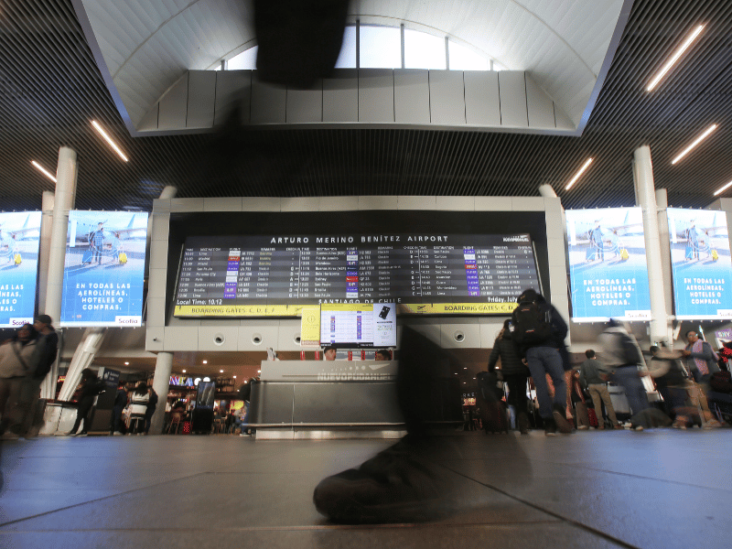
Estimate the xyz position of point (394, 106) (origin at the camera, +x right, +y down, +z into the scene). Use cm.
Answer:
(55, -322, 947)

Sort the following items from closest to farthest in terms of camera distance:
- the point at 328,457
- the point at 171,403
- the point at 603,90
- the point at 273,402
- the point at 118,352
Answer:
the point at 328,457
the point at 273,402
the point at 603,90
the point at 118,352
the point at 171,403

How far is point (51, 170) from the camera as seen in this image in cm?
1129

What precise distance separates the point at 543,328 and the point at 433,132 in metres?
6.63

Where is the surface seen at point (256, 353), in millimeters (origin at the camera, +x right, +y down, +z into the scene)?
(-2615, 1893, 11816)

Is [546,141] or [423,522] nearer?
[423,522]

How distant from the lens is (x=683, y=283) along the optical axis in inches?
438

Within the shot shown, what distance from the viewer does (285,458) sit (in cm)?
262

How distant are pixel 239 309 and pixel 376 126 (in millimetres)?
4829

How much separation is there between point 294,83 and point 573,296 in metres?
10.8

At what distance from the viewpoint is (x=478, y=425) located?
14.1 metres

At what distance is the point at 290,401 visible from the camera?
262 inches

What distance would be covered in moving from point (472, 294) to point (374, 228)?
2.57 meters

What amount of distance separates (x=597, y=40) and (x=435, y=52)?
11.9 ft

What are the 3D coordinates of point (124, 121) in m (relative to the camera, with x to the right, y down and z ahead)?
(-4.45, -2.83, 9.12)

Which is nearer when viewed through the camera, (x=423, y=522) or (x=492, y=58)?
(x=423, y=522)

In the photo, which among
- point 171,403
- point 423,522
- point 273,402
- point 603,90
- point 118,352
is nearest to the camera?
point 423,522

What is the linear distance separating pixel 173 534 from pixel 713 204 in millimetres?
16093

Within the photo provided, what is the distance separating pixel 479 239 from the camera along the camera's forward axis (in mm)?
11427

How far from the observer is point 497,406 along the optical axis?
5882mm

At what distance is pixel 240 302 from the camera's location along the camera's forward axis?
10.8m

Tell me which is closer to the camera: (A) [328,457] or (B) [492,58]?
(A) [328,457]

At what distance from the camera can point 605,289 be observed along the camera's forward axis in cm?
1062
